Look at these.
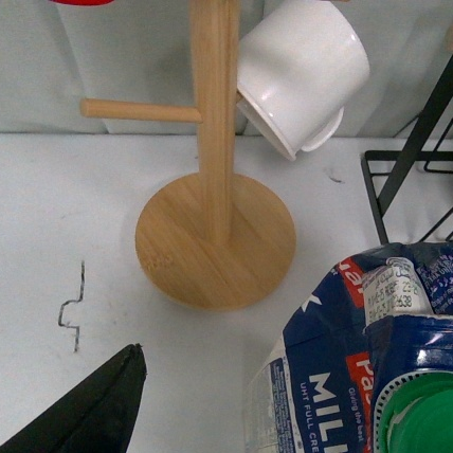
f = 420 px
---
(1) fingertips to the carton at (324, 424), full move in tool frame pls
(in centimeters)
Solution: right 1.3; down 7.7; forward 3.9
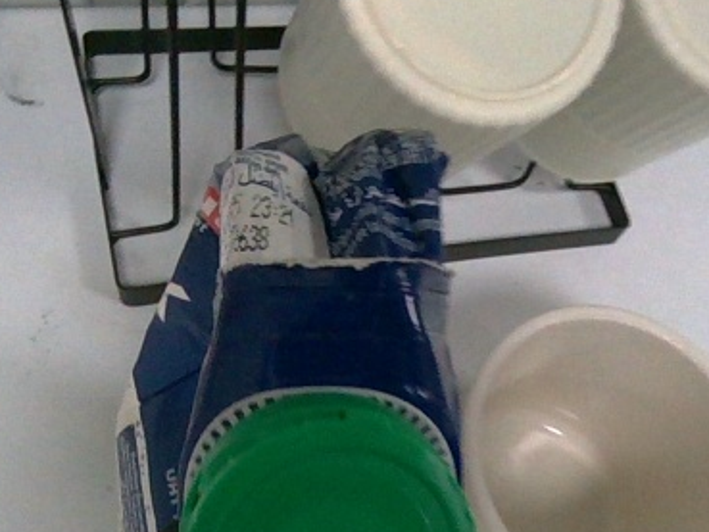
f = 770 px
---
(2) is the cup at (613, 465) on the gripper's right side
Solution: yep
